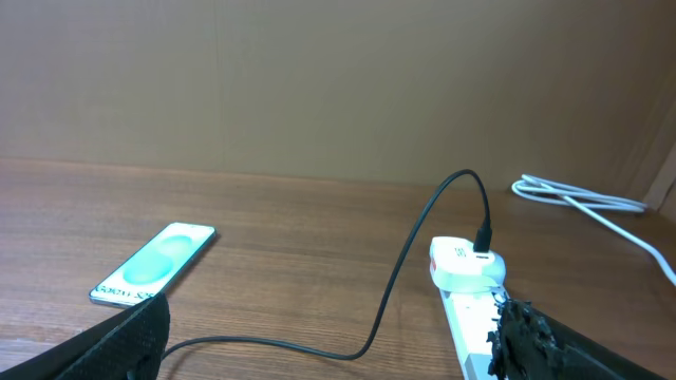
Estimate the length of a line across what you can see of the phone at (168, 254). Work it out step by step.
Real size: about 14.2 cm
Endpoints: (110, 304), (202, 226)
Size in the image = sqrt((202 - 110)^2 + (304 - 226)^2) = 121 px
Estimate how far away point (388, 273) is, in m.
0.397
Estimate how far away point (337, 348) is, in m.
0.302
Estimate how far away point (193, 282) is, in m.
0.368
